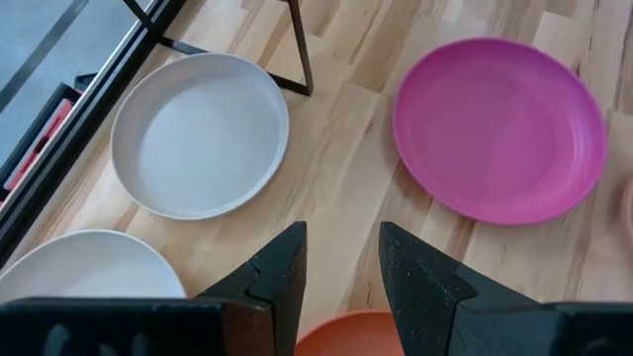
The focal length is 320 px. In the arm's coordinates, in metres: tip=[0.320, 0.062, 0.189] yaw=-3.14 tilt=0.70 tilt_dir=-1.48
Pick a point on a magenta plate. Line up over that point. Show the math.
Magenta plate: pixel (499, 132)
Spot straight below the gripper: (345, 275)
Error right in the image: about 0.161 m
Error up in the image: about 0.141 m
Image right, in the arm's axes = (cos(yaw), sin(yaw)) = (cos(-3.14), sin(-3.14)) = (-1.000, -0.002)
Image up, in the arm's axes = (-sin(yaw), cos(yaw)) = (0.002, -1.000)
Move = error right * image right + error up * image up = 0.161 * (-1.000, -0.002) + 0.141 * (0.002, -1.000) = (-0.161, -0.141) m
Goal = tip + move = (0.320, 0.062) + (-0.161, -0.141) = (0.159, -0.079) m
Distance to move = sqrt((-0.161)^2 + (-0.141)^2) = 0.214 m
Lined up to begin with (within 0.02 m)? 0.214 >= 0.02, so no
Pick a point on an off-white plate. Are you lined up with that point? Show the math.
Off-white plate: pixel (201, 129)
Spot straight below the gripper: (345, 275)
Error right in the image: about -0.154 m
Error up in the image: about 0.154 m
Image right, in the arm's axes = (cos(yaw), sin(yaw)) = (cos(-3.14), sin(-3.14)) = (-1.000, -0.002)
Image up, in the arm's axes = (-sin(yaw), cos(yaw)) = (0.002, -1.000)
Move = error right * image right + error up * image up = -0.154 * (-1.000, -0.002) + 0.154 * (0.002, -1.000) = (0.154, -0.154) m
Goal = tip + move = (0.320, 0.062) + (0.154, -0.154) = (0.474, -0.092) m
Distance to move = sqrt(0.154^2 + (-0.154)^2) = 0.218 m
Lined up (within 0.02 m)? 0.218 >= 0.02, so no
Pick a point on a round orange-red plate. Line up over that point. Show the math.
Round orange-red plate: pixel (359, 334)
Spot straight below the gripper: (345, 275)
Error right in the image: about 0.010 m
Error up in the image: about -0.049 m
Image right, in the arm's axes = (cos(yaw), sin(yaw)) = (cos(-3.14), sin(-3.14)) = (-1.000, -0.002)
Image up, in the arm's axes = (-sin(yaw), cos(yaw)) = (0.002, -1.000)
Move = error right * image right + error up * image up = 0.010 * (-1.000, -0.002) + (-0.049) * (0.002, -1.000) = (-0.010, 0.049) m
Goal = tip + move = (0.320, 0.062) + (-0.010, 0.049) = (0.310, 0.111) m
Distance to move = sqrt((-0.010)^2 + 0.049^2) = 0.050 m
Lined up to begin with (within 0.02 m)? 0.050 >= 0.02, so no
